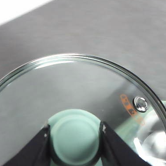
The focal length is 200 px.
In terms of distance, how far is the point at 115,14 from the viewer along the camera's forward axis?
0.538 m

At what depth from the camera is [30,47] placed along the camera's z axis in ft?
1.562

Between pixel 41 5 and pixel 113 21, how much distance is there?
199 millimetres

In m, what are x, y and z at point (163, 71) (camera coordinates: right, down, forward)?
(0.182, -0.026, 0.462)

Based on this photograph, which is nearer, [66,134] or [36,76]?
[66,134]

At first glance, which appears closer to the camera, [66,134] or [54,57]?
[66,134]

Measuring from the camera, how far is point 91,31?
0.506m

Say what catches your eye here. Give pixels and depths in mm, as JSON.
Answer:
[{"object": "lid", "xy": [72, 122], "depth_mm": 109}]

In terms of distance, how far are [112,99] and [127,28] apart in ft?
1.207

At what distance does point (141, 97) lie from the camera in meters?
0.175

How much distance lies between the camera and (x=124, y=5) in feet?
1.823

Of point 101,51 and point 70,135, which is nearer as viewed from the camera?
point 70,135

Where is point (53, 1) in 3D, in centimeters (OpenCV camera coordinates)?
(-8.2, -22.6, 55.3)

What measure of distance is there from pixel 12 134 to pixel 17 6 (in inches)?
15.97

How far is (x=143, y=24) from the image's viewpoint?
0.525 metres

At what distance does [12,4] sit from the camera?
0.480 meters

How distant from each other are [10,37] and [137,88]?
1.311 ft

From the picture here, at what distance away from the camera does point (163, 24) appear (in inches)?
20.87
